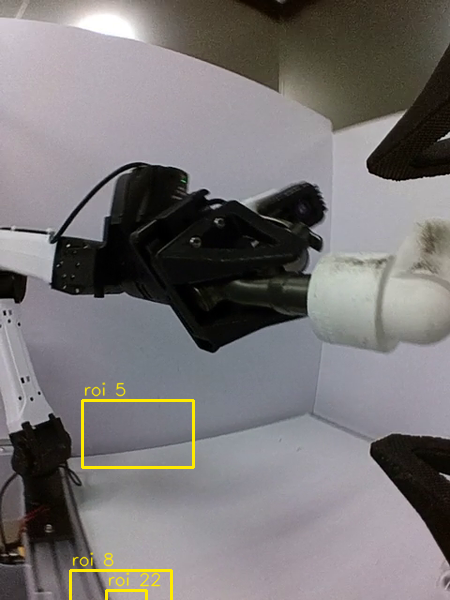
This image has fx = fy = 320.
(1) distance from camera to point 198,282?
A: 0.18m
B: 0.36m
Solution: A
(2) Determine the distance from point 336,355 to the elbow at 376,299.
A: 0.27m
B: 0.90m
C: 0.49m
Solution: B
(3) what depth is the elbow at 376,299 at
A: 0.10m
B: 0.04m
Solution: A
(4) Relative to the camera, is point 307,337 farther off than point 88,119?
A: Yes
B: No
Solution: A
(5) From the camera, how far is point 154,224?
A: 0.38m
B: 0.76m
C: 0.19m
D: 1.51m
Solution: C
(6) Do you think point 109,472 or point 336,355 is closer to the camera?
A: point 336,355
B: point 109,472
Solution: B
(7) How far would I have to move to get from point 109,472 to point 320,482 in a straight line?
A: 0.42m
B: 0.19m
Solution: A
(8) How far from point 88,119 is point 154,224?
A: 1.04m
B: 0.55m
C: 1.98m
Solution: B
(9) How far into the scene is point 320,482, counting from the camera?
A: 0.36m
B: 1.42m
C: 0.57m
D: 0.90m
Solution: C
